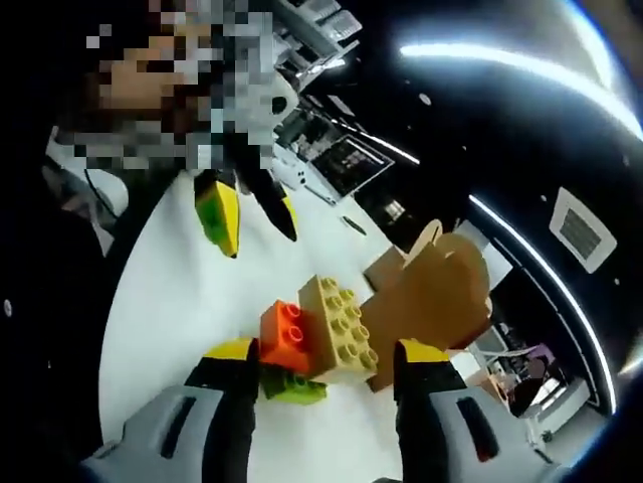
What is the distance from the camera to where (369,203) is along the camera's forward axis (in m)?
5.334

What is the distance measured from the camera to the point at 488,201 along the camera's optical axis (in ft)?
10.482

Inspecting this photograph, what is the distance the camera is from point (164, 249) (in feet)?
0.400

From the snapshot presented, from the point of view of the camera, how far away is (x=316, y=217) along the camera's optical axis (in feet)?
1.538

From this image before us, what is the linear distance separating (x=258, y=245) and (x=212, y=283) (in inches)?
3.53

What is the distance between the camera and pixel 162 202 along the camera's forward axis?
0.147m

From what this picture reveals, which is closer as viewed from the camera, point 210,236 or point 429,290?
point 210,236

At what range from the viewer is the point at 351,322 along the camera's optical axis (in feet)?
0.397

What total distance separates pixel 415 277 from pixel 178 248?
208 mm

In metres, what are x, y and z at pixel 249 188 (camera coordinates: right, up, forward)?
(-0.086, 0.060, 0.222)

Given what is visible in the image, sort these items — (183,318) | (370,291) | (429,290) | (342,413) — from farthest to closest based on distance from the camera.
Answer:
(370,291) > (429,290) > (342,413) > (183,318)

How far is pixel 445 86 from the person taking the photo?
1.871 m

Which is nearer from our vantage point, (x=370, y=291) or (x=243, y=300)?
(x=243, y=300)

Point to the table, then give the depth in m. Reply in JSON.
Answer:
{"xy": [172, 302], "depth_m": 0.102}

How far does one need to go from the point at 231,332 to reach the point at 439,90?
329.8cm

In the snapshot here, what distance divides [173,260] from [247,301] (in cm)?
6.6

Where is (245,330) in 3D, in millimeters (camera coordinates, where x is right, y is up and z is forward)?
(-56, -61, 131)

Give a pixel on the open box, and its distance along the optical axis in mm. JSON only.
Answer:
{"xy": [434, 302], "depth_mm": 163}

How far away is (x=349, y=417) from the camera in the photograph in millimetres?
124
